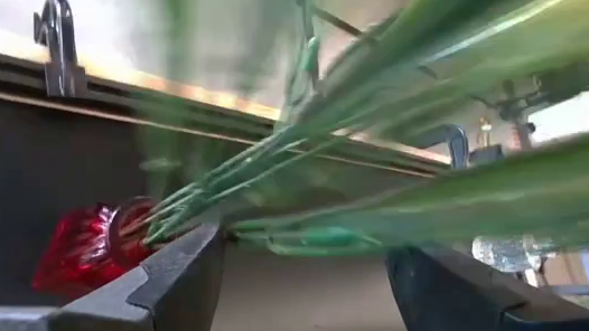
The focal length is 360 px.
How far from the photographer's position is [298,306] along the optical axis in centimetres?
34.3

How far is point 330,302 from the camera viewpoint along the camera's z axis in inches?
14.70

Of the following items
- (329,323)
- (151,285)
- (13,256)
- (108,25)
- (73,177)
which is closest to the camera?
(151,285)

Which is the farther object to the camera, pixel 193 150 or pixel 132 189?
pixel 193 150

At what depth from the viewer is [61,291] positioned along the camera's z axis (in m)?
0.21

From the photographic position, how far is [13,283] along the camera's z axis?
0.670 ft

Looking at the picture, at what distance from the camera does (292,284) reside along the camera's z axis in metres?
0.35

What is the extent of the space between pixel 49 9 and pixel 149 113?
97 mm

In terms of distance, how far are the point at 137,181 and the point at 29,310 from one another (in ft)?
0.85

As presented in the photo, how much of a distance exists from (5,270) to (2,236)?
20 mm

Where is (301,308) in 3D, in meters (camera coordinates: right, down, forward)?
(0.007, 0.138, 0.346)

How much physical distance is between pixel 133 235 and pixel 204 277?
0.15m

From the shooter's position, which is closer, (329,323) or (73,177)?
(73,177)

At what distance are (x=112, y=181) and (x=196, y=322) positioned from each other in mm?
217

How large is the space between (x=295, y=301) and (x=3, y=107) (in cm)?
28.0

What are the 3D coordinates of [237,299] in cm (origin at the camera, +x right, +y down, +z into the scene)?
(-4.8, 11.4, 30.3)

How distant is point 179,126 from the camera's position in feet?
1.03

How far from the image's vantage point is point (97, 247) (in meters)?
0.20

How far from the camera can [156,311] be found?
57mm

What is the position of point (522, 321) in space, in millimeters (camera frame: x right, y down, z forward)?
(35, 24, 57)

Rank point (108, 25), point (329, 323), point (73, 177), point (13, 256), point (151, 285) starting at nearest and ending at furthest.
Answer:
point (151, 285)
point (13, 256)
point (73, 177)
point (108, 25)
point (329, 323)

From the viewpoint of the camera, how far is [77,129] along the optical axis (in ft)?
0.84
